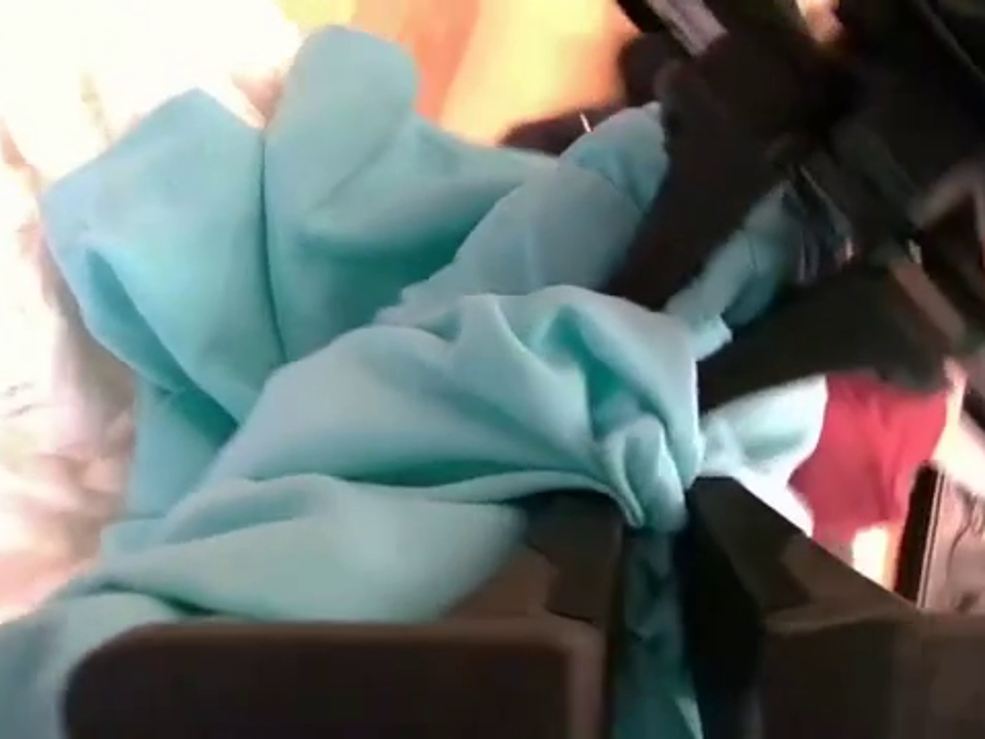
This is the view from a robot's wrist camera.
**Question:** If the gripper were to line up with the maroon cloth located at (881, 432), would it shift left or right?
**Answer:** Right.

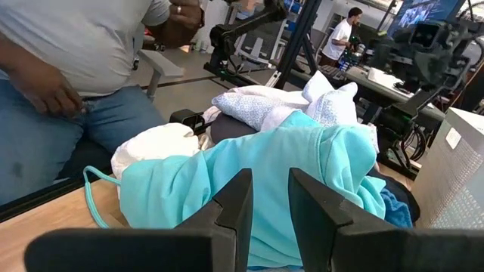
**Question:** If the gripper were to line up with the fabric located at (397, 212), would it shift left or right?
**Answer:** Right.

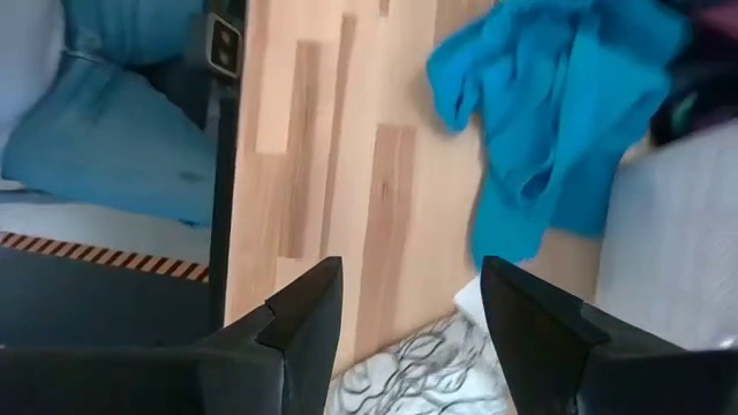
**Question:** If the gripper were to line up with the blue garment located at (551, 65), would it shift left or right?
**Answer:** Right.

